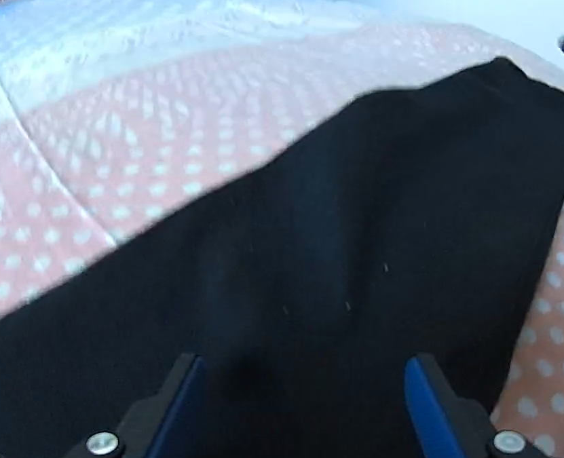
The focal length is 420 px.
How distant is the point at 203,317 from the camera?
0.155 metres

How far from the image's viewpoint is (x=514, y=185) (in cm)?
25.1

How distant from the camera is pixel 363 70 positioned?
402 millimetres

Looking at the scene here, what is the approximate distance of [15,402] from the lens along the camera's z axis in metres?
0.116

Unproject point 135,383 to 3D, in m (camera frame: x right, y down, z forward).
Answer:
(-0.051, 0.052, 0.130)

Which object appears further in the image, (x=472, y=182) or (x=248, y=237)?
(x=472, y=182)

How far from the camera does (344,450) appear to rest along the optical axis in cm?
12.0

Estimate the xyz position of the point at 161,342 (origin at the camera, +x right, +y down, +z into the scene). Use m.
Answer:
(-0.045, 0.041, 0.144)

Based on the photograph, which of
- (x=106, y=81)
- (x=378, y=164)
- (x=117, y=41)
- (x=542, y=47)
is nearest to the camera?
(x=378, y=164)

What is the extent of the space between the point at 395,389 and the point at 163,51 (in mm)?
436

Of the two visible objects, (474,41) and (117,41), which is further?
(474,41)

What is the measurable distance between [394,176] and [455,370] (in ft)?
0.396

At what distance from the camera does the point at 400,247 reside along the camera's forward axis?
192 mm

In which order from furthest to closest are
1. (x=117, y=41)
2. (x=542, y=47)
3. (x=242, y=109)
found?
(x=542, y=47), (x=117, y=41), (x=242, y=109)

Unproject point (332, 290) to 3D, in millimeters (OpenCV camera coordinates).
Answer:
(21, 25, 169)

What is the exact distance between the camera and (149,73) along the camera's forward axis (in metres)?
0.375

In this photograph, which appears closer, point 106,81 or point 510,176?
point 510,176

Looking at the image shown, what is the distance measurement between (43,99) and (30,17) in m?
0.560

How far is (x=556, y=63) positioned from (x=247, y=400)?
1474 millimetres

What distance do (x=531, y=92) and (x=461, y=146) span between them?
20.5 centimetres

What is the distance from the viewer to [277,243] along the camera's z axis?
0.187 m

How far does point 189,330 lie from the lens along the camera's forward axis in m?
0.150

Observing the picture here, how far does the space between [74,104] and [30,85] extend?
0.100 meters
